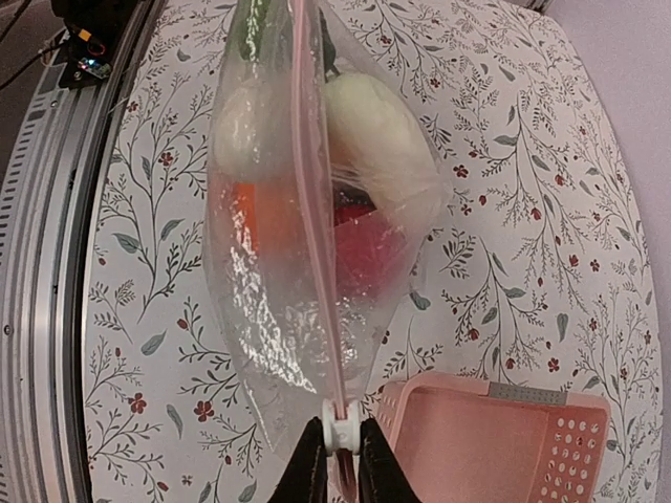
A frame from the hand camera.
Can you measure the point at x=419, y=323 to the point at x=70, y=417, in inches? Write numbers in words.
Fourteen inches.
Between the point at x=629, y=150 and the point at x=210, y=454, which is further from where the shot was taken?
The point at x=629, y=150.
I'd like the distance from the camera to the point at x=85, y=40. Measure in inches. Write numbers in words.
Twelve inches.
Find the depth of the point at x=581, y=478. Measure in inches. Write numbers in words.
Nine inches.
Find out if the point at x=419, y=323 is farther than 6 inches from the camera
Yes.
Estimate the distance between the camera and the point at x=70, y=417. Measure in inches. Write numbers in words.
Ten inches.
